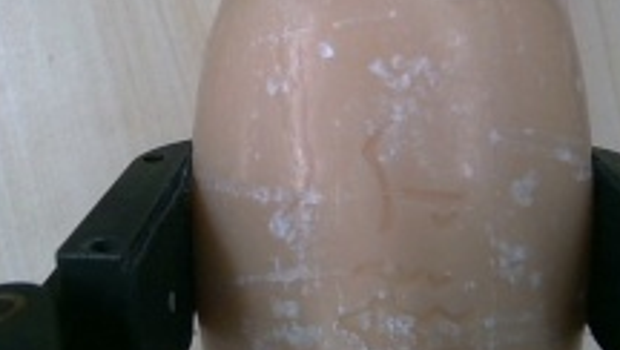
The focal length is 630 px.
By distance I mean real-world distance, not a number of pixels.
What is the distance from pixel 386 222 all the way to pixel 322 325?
1.4cm

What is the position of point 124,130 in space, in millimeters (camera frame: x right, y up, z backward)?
(-61, 15, -205)

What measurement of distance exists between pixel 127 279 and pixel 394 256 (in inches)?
1.14

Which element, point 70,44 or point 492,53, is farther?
point 70,44

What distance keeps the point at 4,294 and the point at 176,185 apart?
0.95 inches

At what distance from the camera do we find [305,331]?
0.242 ft

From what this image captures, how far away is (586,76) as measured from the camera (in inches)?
8.46

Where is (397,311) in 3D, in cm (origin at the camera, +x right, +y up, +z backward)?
(1.0, -1.5, -7.2)

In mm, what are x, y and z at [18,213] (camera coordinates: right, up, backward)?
(-94, -12, -204)

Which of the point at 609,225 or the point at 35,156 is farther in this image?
the point at 35,156

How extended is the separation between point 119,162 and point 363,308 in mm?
151

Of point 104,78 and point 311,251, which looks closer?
point 311,251

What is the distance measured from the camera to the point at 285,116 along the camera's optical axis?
0.07m

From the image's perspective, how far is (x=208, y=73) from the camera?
0.08 metres

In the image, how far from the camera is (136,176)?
0.272 feet

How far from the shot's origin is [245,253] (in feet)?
0.25

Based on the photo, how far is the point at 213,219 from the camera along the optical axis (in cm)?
7.9

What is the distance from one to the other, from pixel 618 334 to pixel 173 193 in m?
0.06

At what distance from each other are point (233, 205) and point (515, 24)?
4.1 cm

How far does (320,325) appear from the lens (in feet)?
0.24

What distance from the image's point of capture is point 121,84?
0.673ft
